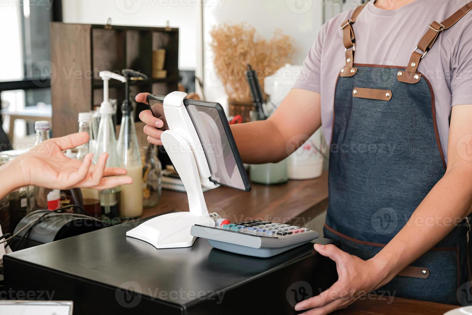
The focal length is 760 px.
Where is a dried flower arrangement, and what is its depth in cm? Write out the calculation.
Pixel: (245, 53)
Edge pixels: (214, 64), (292, 46)
Apparent size = sqrt((292 - 214)^2 + (64 - 46)^2) = 80 px
Physical size ≈ 29.1 cm
Depth = focal length * physical size / apparent size = 760 * 29.1 / 80 = 276.4 cm
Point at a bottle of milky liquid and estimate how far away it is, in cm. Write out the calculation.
Pixel: (130, 163)
Edge pixels: (127, 93), (133, 217)
Apparent size = sqrt((133 - 127)^2 + (217 - 93)^2) = 124 px
Physical size ≈ 30.9 cm
Depth = focal length * physical size / apparent size = 760 * 30.9 / 124 = 189.4 cm
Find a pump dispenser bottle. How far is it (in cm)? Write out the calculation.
Pixel: (109, 148)
Edge pixels: (106, 71), (110, 219)
Apparent size = sqrt((110 - 106)^2 + (219 - 71)^2) = 148 px
Physical size ≈ 36.3 cm
Depth = focal length * physical size / apparent size = 760 * 36.3 / 148 = 186.4 cm
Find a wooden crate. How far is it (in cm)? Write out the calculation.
Pixel: (101, 56)
Edge pixels: (51, 85), (178, 40)
Apparent size = sqrt((178 - 51)^2 + (85 - 40)^2) = 135 px
Physical size ≈ 39.7 cm
Depth = focal length * physical size / apparent size = 760 * 39.7 / 135 = 223.5 cm
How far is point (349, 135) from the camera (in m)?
1.681
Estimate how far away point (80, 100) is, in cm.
219.6
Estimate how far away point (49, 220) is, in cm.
150.3
